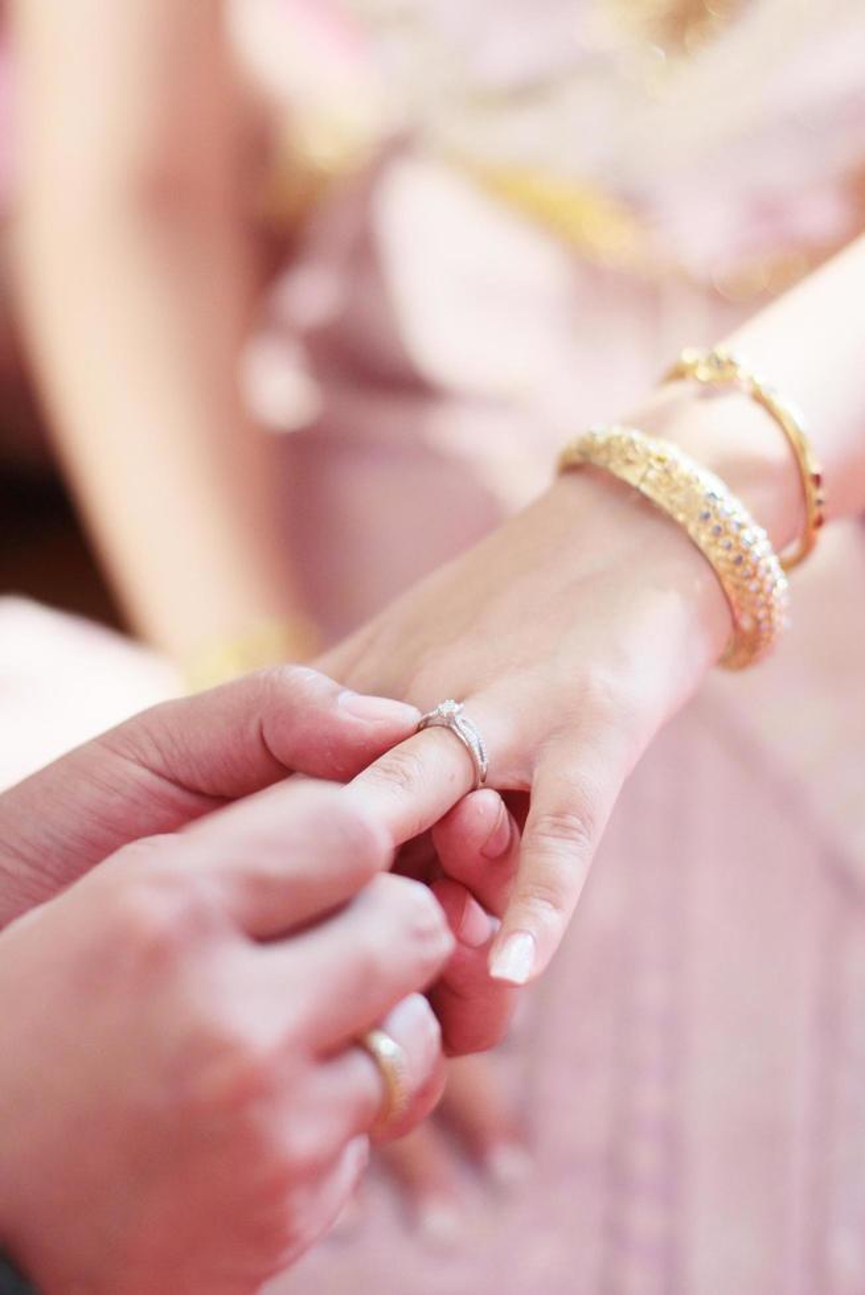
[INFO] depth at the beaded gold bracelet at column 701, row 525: 40 cm
